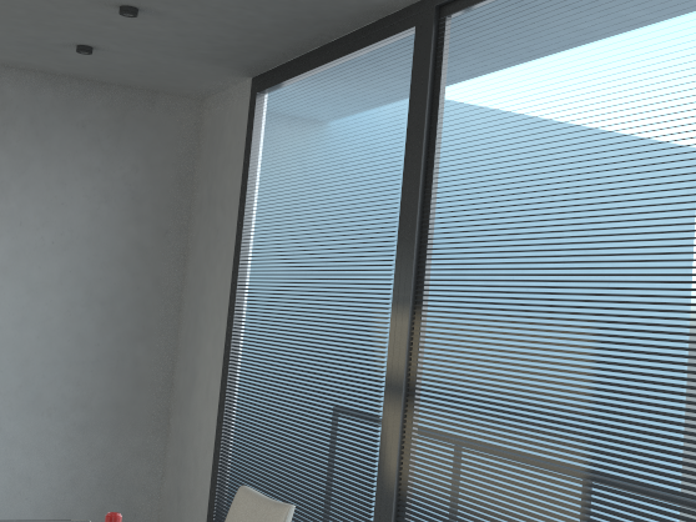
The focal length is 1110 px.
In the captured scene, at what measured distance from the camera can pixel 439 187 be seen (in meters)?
3.95

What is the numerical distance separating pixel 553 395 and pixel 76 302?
12.9 ft

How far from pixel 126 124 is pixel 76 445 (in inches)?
74.1

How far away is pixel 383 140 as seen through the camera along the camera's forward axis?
4459mm

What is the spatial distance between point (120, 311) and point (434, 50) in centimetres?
317

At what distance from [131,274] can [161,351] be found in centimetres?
50

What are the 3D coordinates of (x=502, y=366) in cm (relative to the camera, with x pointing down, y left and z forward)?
(33, -49, 353)

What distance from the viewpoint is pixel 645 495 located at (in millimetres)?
2858

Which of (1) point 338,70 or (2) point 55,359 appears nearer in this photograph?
(1) point 338,70

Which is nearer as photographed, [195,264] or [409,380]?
[409,380]

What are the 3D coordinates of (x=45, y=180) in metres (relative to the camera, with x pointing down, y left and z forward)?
(-0.47, 1.73, 6.43)

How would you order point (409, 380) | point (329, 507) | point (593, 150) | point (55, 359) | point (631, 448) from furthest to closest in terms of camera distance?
point (55, 359) → point (329, 507) → point (409, 380) → point (593, 150) → point (631, 448)

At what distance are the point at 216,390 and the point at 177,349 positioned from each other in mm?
814

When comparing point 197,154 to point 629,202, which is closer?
point 629,202

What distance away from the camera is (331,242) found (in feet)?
15.8

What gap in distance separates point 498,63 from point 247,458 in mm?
2545

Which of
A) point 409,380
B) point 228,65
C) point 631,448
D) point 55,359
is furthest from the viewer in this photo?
point 55,359

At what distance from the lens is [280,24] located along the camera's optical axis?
4.82 metres

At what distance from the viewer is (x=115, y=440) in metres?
6.59

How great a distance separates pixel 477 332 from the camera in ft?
12.1

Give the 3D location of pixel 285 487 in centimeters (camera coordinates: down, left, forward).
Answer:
(100, 27, 497)

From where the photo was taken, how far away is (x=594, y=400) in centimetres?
308

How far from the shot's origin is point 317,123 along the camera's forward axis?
16.8 ft
